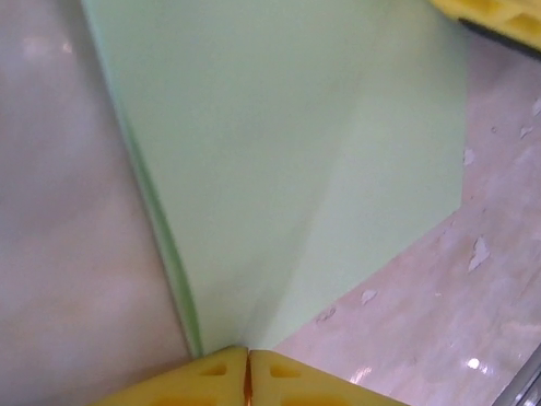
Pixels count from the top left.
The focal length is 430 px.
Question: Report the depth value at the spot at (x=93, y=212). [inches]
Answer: 2.5 inches

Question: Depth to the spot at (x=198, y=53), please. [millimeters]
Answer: 69 millimeters

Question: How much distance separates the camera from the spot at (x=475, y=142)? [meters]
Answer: 0.137 meters

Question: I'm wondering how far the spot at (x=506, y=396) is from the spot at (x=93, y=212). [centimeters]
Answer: 24.3 centimeters

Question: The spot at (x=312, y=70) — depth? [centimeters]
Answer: 8.6 centimeters

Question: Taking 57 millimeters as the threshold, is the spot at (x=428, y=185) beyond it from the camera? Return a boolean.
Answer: true

